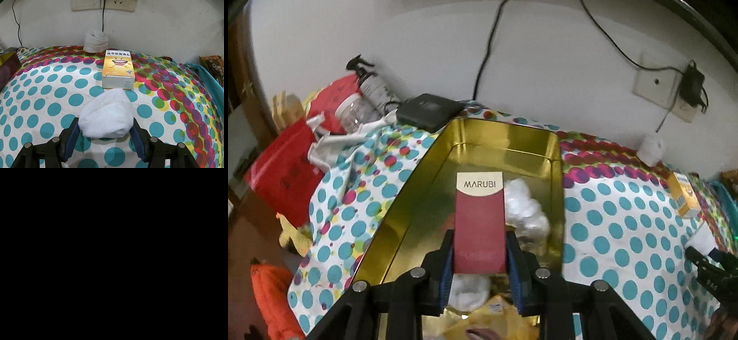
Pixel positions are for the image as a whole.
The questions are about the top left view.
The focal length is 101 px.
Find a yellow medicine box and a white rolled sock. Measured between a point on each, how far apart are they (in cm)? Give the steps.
Yellow medicine box: at (118, 69), depth ≈ 15.6 cm
White rolled sock: at (106, 113), depth ≈ 9.2 cm
Difference across the image ≈ 6.0 cm
Depth difference = 15.6 - 9.2 = 6.4 cm
Distance = sqrt(difference across the image^2 + depth difference^2) = sqrt(6.0^2 + 6.4^2) = 8.8 cm
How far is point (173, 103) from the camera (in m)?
0.150
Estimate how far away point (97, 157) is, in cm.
10.1
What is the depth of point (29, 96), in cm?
15.6
